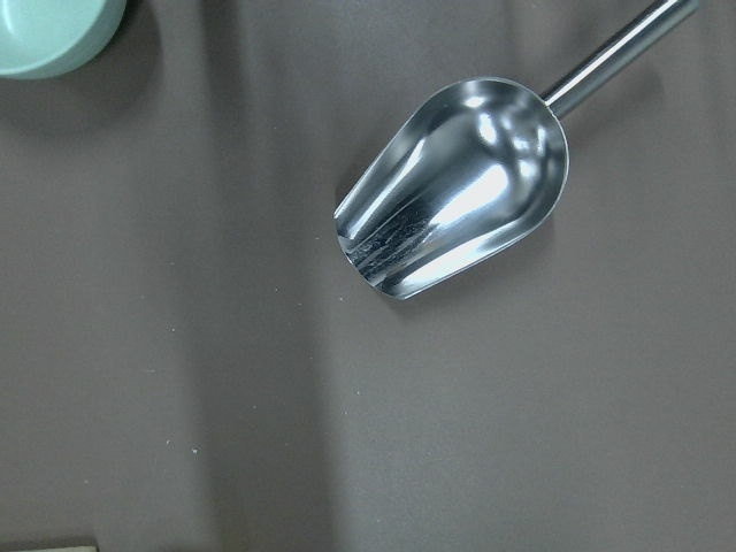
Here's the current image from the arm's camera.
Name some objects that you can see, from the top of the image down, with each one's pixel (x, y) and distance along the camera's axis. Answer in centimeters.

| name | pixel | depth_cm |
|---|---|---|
| mint green bowl | [38, 38] | 34.1 |
| metal scoop | [483, 162] | 31.5 |

